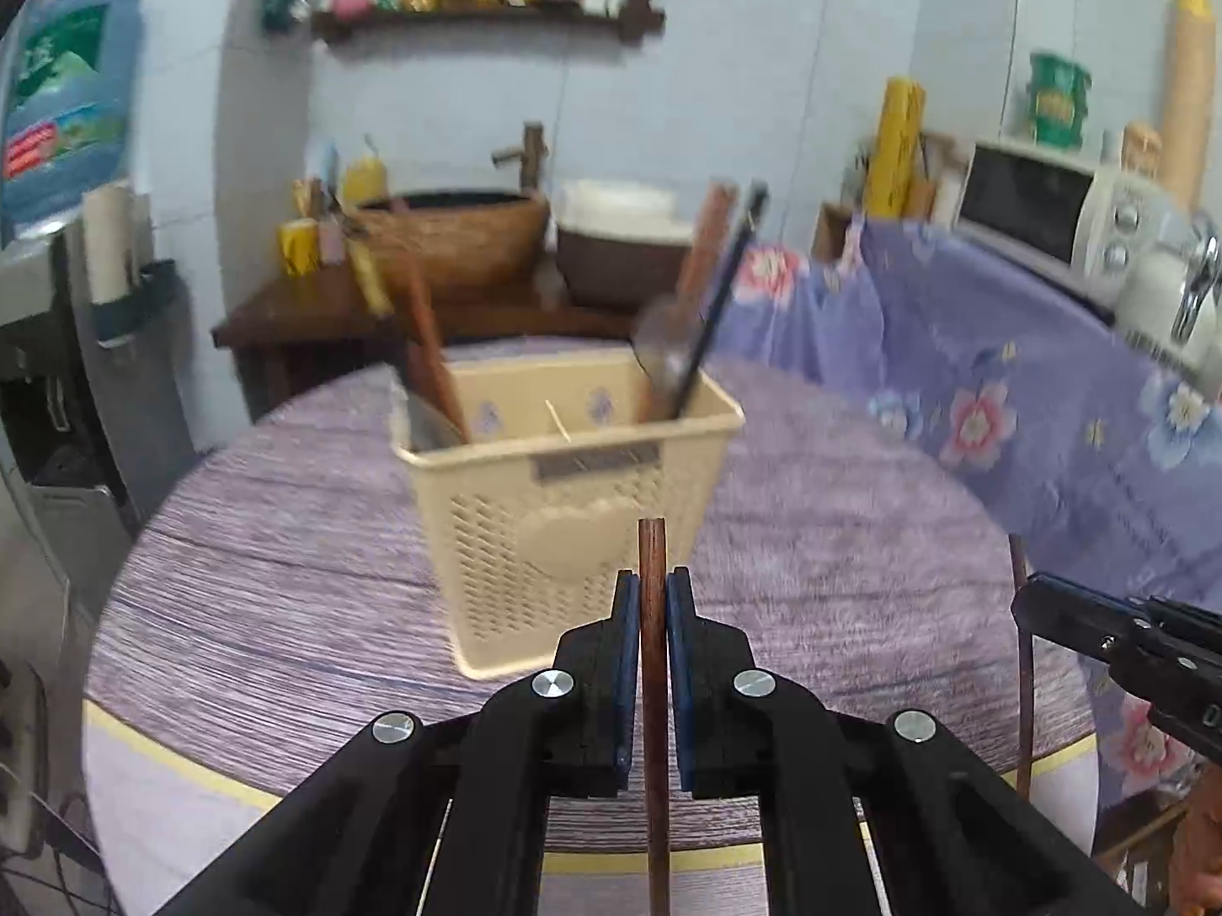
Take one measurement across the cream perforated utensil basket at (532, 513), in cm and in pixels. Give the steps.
Physical size ≈ 13.0 cm
Edge pixels: (426, 535), (725, 449)
Apparent size = √((725 - 426)² + (535 - 449)²) = 311 px
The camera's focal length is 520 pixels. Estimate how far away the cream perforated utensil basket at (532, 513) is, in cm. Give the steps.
Distance from the camera = focal length × physical size / apparent size = 520 × 13.0 / 311 = 21.7 cm
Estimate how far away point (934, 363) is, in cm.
84.5
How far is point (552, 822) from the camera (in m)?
0.197
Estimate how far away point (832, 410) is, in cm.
56.3
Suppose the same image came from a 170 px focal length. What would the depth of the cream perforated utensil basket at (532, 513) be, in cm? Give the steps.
Distance from the camera = focal length × physical size / apparent size = 170 × 13.0 / 311 = 7.1 cm
